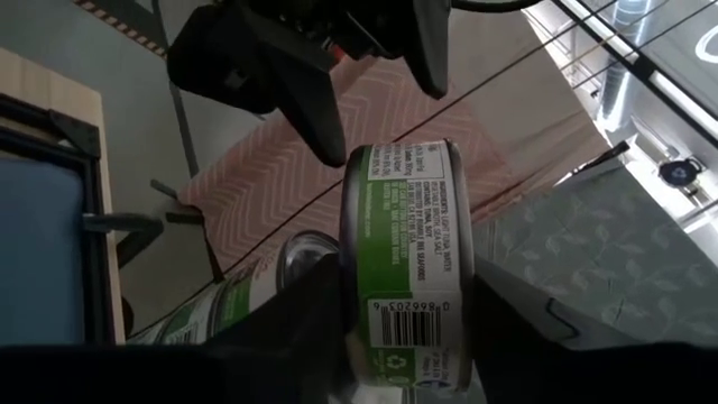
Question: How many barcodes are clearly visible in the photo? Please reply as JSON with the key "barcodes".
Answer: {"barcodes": 1}

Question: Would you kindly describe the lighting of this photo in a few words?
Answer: Dim, with bright lights at upper right

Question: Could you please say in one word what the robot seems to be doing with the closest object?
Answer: Grasping

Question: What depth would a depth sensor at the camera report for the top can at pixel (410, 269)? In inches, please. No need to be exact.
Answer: 4 inches

